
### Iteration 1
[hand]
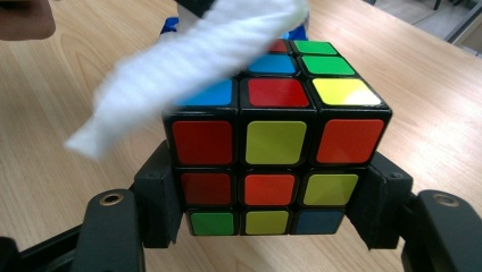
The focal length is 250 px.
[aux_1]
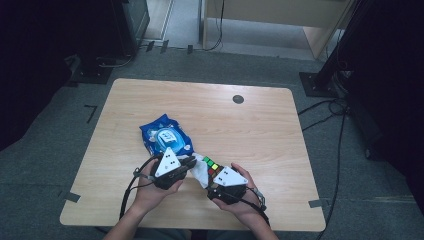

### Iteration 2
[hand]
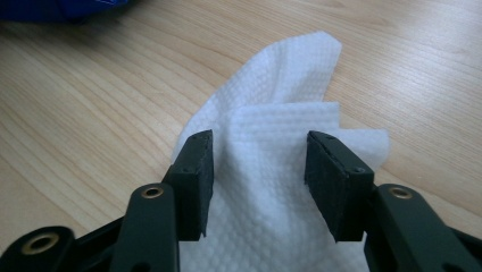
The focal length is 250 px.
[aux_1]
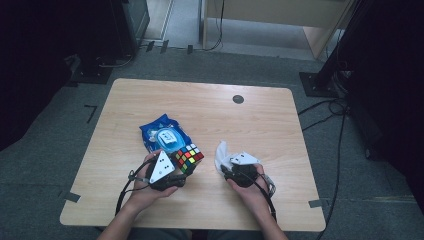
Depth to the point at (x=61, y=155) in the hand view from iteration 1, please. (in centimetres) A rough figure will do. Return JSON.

{"estimate_cm": 17}

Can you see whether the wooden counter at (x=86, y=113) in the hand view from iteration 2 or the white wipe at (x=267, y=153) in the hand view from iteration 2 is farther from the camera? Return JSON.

{"estimate": "wooden counter"}

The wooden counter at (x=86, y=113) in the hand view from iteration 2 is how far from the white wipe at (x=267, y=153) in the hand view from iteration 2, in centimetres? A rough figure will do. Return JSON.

{"estimate_cm": 10}

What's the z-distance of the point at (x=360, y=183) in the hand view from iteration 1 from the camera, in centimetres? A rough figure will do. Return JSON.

{"estimate_cm": 8}

